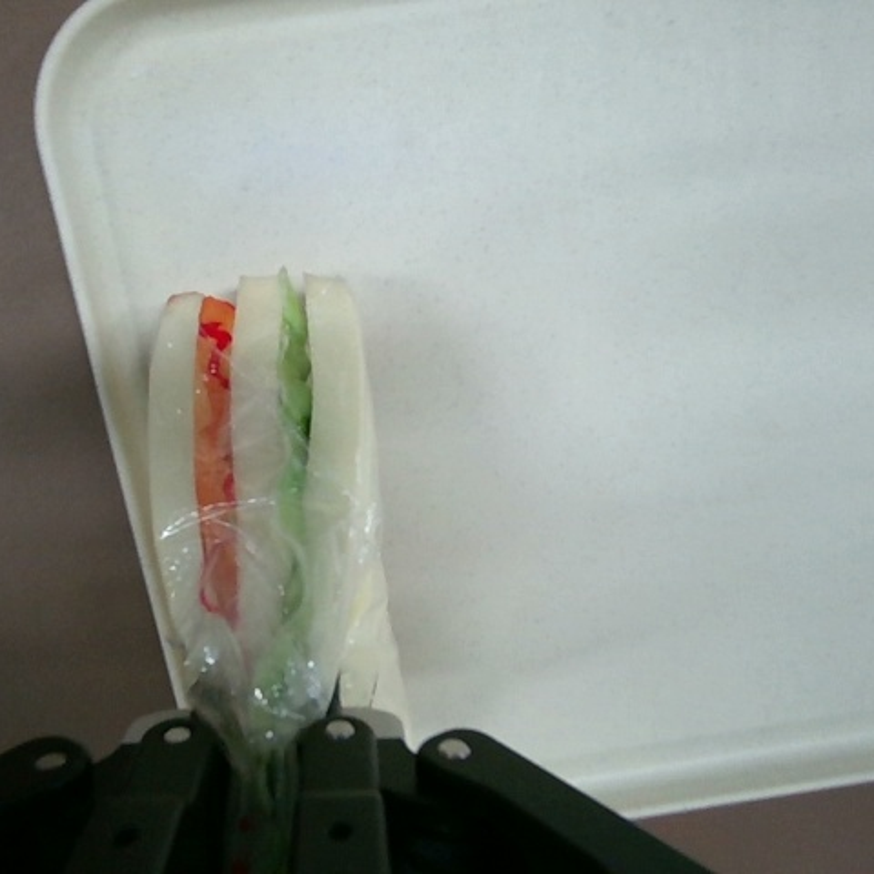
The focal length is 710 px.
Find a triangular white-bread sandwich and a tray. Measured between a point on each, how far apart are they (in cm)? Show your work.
Triangular white-bread sandwich: pixel (264, 492), depth ≈ 14.3 cm
Tray: pixel (632, 235), depth ≈ 20.1 cm
Difference across the image ≈ 11.9 cm
Depth difference = 20.1 − 14.3 = 5.8 cm
Straight-line distance = √(difference across the image² + depth difference²) = √(11.9² + 5.8²) = 13.2 cm
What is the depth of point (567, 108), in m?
0.192
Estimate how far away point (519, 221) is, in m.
0.199
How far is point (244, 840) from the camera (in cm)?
11.3
